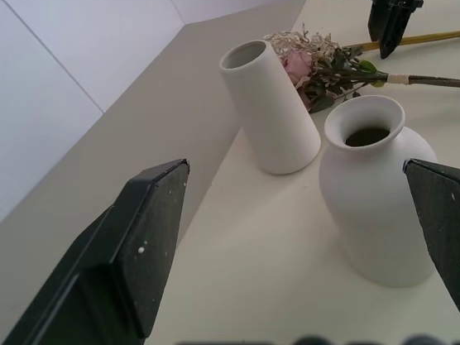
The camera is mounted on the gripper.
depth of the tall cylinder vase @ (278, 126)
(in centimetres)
Roughly 33.7 cm.
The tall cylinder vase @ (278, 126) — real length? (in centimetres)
Looks like 14.8 cm.
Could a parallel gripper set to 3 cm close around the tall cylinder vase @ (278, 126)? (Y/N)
N
